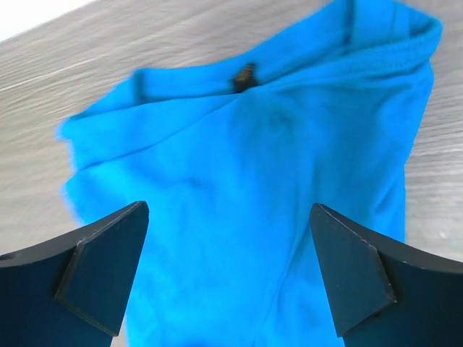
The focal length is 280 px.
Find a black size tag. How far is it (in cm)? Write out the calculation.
Position in the image: (244, 81)
Opposite edges: (241, 70), (249, 88)
Size in pixels = sqrt((249 - 241)**2 + (88 - 70)**2) = 20 px
Physical size ~ 1.2 cm
Distance = focal length * physical size / size in pixels = 280 * 1.2 / 20 = 16.8 cm
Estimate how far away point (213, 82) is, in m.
0.19
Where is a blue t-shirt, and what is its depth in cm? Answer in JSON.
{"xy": [230, 168], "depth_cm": 19.2}
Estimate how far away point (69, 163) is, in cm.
25.9
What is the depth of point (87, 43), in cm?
22.7
